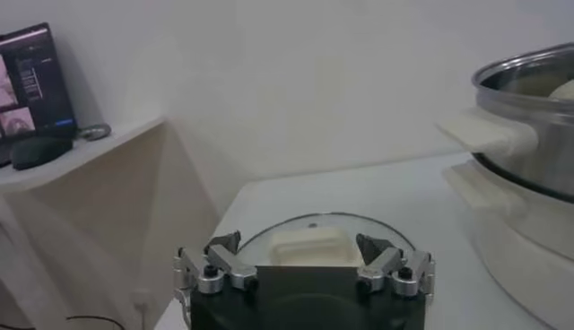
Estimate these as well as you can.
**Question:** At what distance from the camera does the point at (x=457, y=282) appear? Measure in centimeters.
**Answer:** It's 34.1cm away.

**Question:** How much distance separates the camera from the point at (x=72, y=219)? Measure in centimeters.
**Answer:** Roughly 90.8cm.

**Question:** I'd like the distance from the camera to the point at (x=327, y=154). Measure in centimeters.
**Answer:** Around 68.4cm.

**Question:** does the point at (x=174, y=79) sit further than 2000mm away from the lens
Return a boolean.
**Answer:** false

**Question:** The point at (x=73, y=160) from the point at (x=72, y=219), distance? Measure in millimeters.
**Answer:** That's roughly 544mm.

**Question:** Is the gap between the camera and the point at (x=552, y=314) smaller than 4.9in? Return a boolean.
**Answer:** false

